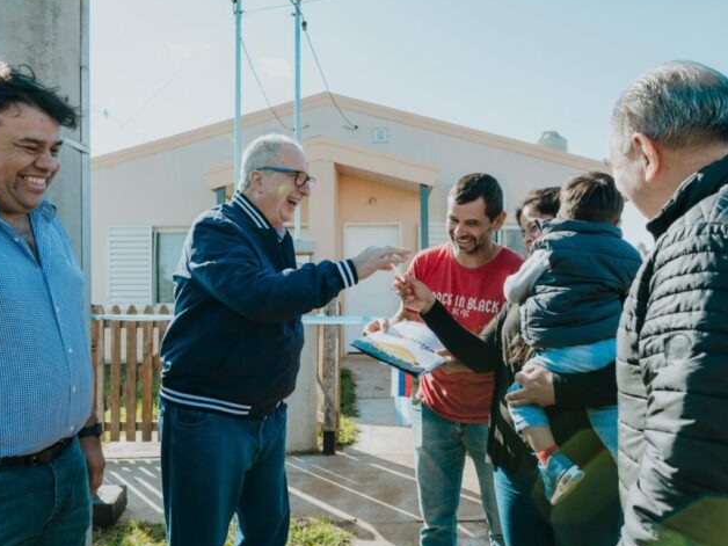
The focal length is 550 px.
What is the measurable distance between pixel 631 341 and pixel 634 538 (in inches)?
16.0

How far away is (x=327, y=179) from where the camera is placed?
10.5m

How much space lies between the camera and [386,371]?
33.3 feet

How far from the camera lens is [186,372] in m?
2.23

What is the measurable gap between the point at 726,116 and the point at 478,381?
1813mm

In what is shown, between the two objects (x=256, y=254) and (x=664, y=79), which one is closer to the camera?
(x=664, y=79)

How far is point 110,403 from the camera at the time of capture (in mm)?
5770

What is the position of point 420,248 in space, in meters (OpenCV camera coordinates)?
(1.13, -0.49, 10.98)

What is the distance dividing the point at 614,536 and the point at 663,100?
4.73 feet

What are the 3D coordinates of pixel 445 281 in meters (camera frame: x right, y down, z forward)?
(0.44, 0.04, 2.96)

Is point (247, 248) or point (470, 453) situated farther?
point (470, 453)

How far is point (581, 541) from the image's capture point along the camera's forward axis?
183 cm

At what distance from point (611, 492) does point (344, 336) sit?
9844 millimetres

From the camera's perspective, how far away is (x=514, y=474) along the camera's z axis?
209 cm

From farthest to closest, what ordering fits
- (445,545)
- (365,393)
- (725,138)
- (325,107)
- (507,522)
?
(325,107), (365,393), (445,545), (507,522), (725,138)

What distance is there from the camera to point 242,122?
480 inches

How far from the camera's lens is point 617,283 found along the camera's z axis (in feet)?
6.33

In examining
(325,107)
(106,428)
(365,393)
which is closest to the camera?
(106,428)

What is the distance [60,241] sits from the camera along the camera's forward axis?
214 centimetres

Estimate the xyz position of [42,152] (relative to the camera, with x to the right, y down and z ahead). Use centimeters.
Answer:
(-107, -40, 186)

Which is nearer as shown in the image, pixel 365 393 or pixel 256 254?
pixel 256 254

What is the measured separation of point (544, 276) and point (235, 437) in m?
1.37

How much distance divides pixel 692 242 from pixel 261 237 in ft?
5.83
